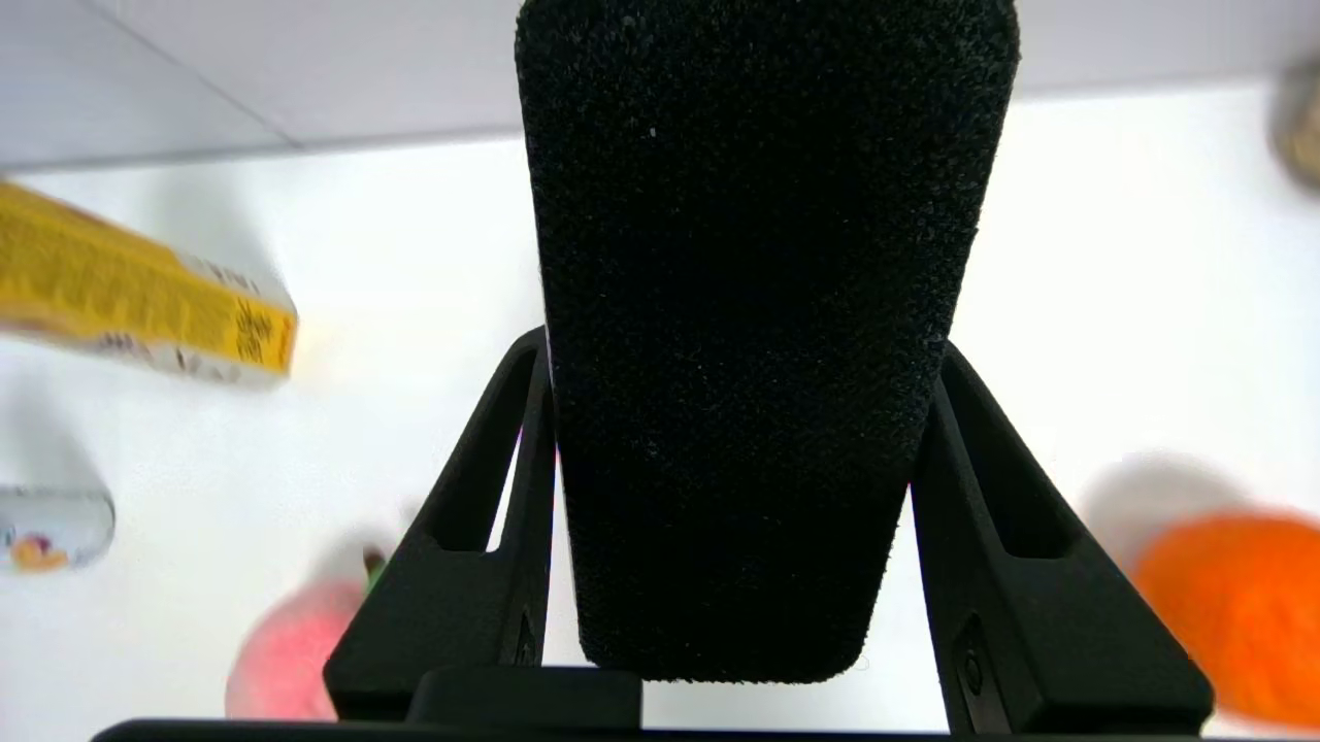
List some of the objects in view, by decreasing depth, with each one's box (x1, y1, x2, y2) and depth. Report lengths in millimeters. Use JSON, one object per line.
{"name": "yellow box", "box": [0, 182, 298, 383], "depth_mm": 294}
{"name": "orange fruit", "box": [1134, 513, 1320, 729], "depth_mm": 217}

